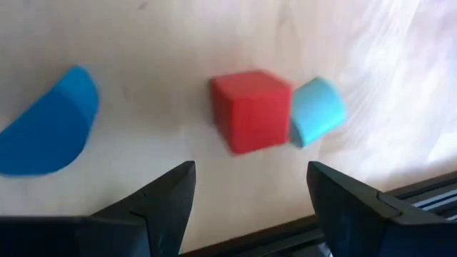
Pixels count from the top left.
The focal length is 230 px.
Check whether the width of the red block at 251,95 is under 5.1 centimetres. Write 1 for yes and 0 for no.

1

Looking at this photo, what's the depth of the red block at 251,95? Use centimetres.

9.5

